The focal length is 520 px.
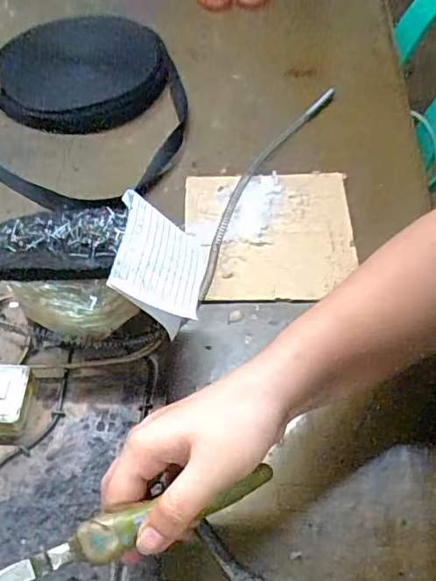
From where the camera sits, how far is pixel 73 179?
1.863 feet

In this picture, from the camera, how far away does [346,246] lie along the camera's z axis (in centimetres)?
50.6

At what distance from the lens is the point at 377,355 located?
0.318 meters

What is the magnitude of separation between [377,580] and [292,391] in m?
0.166

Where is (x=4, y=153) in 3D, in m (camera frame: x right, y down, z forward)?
(-0.232, -0.139, 0.588)

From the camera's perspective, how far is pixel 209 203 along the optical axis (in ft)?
1.773

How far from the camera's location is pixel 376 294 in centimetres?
32.4

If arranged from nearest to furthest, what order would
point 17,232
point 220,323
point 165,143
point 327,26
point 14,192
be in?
point 17,232 → point 220,323 → point 14,192 → point 165,143 → point 327,26

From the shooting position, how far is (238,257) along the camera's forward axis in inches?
19.69

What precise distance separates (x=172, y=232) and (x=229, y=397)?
155 millimetres

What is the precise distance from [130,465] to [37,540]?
11.4 cm

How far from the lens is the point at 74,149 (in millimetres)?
596

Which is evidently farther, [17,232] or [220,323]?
[220,323]

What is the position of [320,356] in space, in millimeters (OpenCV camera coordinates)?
(54, 38, 277)

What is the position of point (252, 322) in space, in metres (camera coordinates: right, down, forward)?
(0.029, 0.033, 0.454)

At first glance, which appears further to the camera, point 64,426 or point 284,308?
point 284,308

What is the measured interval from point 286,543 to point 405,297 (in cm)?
18.0

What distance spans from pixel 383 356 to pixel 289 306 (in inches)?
6.01

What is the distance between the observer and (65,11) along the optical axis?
3.143 feet

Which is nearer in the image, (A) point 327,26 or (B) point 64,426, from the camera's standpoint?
(B) point 64,426

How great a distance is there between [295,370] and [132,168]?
39.1cm

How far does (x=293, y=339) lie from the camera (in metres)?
0.290

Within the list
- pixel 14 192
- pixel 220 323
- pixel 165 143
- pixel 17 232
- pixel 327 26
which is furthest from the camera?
pixel 327 26
